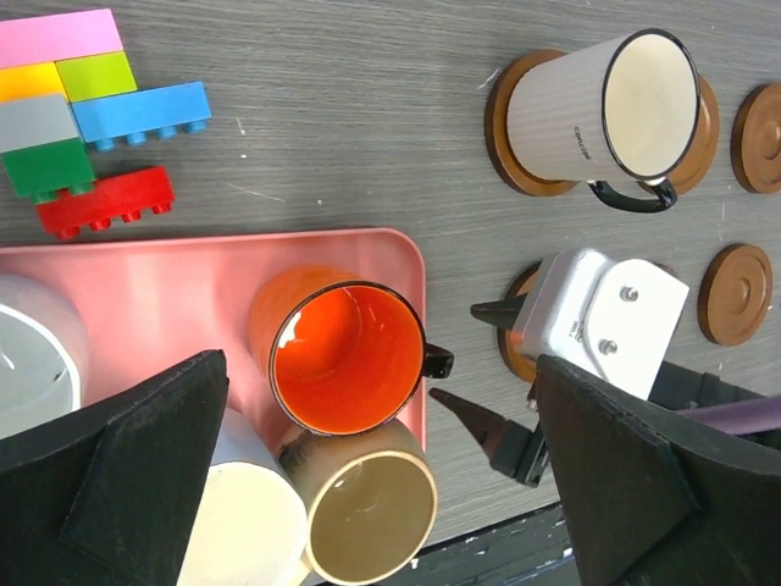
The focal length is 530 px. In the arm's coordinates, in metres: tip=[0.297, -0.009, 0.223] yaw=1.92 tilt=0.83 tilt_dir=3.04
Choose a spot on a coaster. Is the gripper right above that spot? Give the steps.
Coaster: pixel (499, 136)
Going straight down, the gripper lands at: (241, 280)
Error right in the image ≈ 0.187 m
Error up in the image ≈ 0.099 m
Image right, in the arm's axes = (cos(yaw), sin(yaw)) = (cos(1.92), sin(1.92)) = (-0.342, 0.940)
Image up, in the arm's axes = (-sin(yaw), cos(yaw)) = (-0.940, -0.342)
Move = error right × image right + error up × image up = 0.187 × (-0.342, 0.940) + 0.099 × (-0.940, -0.342) = (-0.157, 0.142) m
Target = tip + move = (0.297, -0.009) + (-0.157, 0.142) = (0.140, 0.133) m
Distance to move = √((-0.157)² + 0.142²) = 0.212 m
Lined up (within 0.02 m)? 0.212 ≥ 0.02, so no
